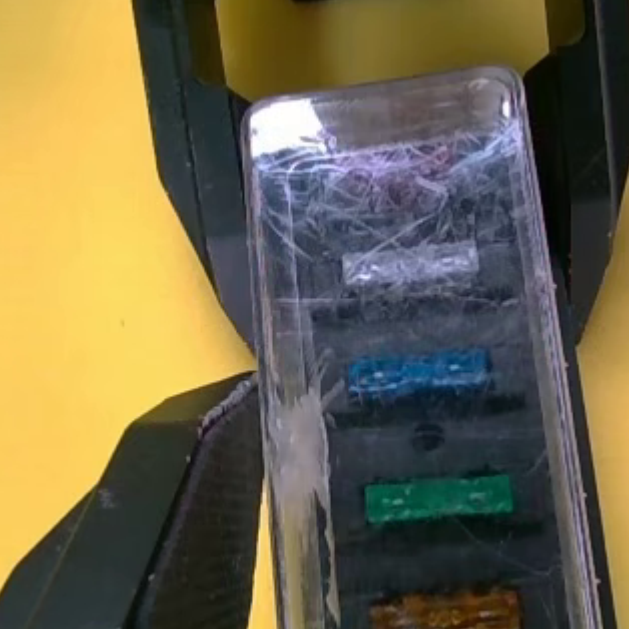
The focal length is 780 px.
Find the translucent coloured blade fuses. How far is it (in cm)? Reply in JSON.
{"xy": [441, 499], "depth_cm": 10.5}
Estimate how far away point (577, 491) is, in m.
0.11
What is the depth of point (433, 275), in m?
0.11
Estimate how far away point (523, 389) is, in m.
0.11
